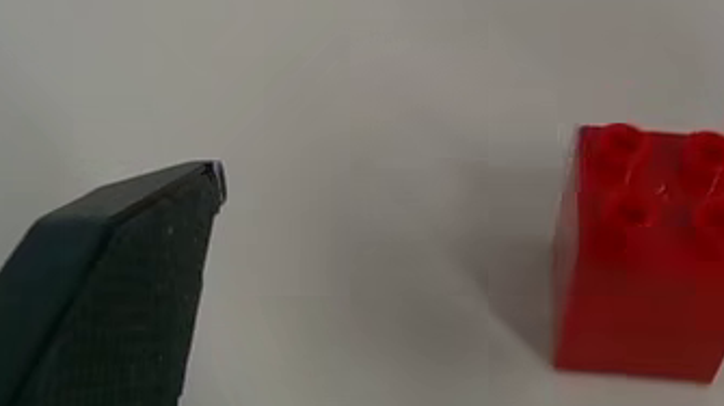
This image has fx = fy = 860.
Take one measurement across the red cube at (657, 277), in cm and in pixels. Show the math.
Physical span ≈ 4.7 cm
Edges: (648, 374), (671, 134)
Span in pixels = √((671 − 648)² + (374 − 134)²) = 241 px
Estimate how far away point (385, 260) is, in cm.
18.6
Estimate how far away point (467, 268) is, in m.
0.18
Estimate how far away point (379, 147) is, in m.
0.21
